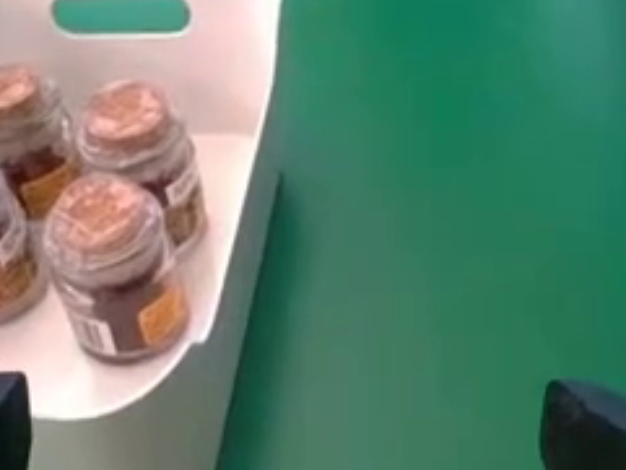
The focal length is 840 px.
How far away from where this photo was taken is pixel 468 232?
0.32 meters

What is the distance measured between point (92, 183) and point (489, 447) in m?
0.15

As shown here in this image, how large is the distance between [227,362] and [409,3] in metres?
0.24

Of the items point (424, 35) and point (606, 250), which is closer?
point (606, 250)

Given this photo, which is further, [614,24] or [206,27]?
[614,24]

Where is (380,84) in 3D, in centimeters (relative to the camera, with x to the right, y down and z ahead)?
(2.8, -6.7, 38.7)

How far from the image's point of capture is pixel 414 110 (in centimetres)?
37.2

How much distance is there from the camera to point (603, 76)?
14.90 inches

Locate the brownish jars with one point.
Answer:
[40, 203]

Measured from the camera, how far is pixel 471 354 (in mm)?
284

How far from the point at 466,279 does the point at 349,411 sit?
0.224 feet

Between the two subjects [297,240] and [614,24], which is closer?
[297,240]

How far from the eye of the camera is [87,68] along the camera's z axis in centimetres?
34.1

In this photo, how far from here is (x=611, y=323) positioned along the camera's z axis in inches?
11.41

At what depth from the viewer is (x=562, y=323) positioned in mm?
291

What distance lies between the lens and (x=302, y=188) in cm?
34.3

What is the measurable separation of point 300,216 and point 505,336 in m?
0.09

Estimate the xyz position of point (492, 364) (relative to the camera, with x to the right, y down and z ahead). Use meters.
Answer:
(0.057, 0.042, 0.281)
